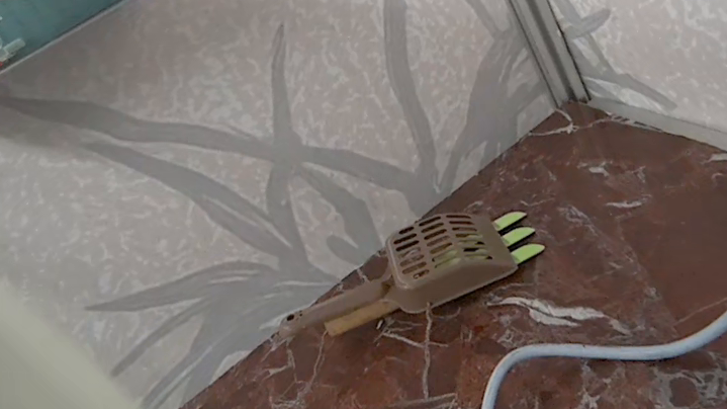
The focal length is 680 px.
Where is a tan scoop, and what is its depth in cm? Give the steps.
Location: (446, 253)
Opposite edges: (282, 326), (500, 232)
Apparent span = √((500 − 282)² + (326 − 232)²) = 237 px
Actual span ≈ 19.4 cm
Depth = focal length × actual span / apparent span = 680 × 19.4 / 237 = 55.7 cm
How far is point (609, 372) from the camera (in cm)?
42.6
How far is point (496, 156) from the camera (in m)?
0.762
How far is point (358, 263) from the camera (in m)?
0.722
